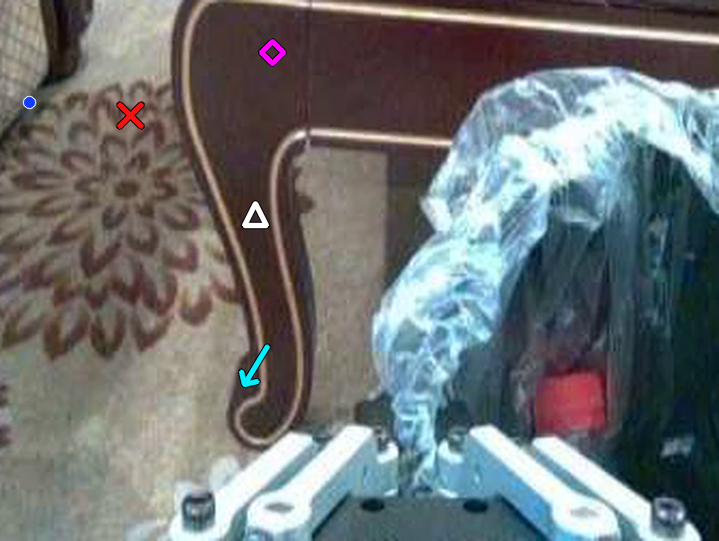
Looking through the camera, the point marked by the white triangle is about 0.671 metres away.
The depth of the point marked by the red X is 1.260 metres.
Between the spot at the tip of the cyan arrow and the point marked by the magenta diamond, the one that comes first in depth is the point marked by the magenta diamond.
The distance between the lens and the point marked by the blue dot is 1.271 metres.
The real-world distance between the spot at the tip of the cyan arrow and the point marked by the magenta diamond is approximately 0.311 metres.
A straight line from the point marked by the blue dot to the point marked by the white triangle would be 0.808 metres long.
